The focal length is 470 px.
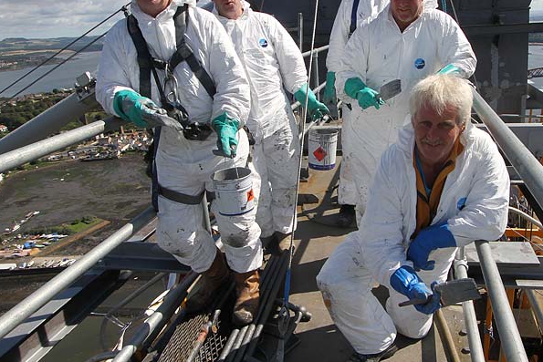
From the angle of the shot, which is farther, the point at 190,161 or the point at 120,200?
the point at 120,200

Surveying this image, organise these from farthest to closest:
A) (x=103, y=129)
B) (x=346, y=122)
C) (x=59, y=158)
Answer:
(x=59, y=158) > (x=346, y=122) > (x=103, y=129)

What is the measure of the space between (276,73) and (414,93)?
5.96 ft

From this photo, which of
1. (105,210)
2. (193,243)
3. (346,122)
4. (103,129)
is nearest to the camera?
(103,129)

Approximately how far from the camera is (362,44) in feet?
10.5

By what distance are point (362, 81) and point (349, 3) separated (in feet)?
3.15

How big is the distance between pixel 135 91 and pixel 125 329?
149cm

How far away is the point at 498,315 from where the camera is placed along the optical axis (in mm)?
1386

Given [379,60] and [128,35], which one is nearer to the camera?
[128,35]

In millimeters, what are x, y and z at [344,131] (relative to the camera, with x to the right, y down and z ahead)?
(574, -384, 3644)

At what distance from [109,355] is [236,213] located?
0.95 metres

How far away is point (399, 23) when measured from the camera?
3078 millimetres

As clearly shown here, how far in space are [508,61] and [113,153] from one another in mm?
54363

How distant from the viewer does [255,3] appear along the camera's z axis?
29.7ft

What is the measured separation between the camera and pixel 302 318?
9.81ft

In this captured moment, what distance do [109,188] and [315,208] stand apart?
4662 cm

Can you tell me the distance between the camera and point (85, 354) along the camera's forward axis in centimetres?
2149

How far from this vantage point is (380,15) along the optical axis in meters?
3.15

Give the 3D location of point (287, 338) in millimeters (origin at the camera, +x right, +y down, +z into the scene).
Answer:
(93, 878, 2652)

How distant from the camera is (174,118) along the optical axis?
2.48 m

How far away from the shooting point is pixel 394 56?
10.1ft

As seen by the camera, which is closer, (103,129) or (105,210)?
(103,129)

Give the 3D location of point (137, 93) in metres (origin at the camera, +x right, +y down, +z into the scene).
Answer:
(-0.66, -0.44, 2.45)
